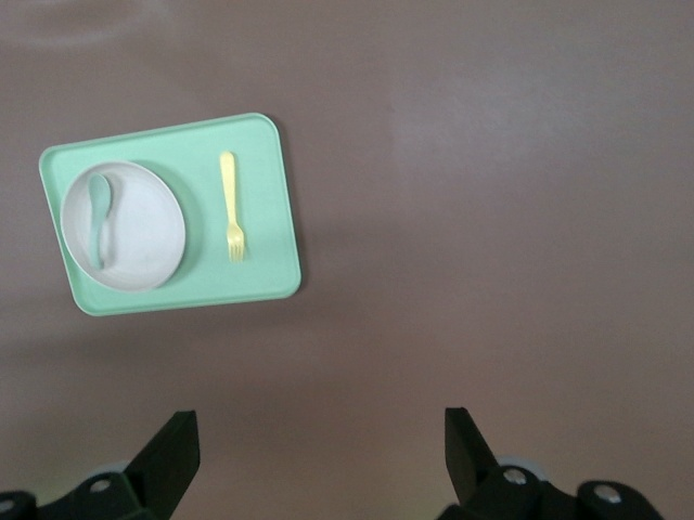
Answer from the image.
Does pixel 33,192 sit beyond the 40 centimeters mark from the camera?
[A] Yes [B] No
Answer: A
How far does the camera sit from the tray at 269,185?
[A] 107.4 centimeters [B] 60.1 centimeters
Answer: B
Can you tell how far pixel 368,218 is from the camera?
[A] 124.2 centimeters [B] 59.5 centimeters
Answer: B
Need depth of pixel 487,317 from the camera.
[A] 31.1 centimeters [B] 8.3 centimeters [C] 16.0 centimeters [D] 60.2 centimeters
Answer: D
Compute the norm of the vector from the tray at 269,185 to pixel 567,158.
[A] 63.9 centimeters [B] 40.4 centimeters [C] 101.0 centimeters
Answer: B
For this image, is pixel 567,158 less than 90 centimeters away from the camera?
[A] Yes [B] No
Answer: A
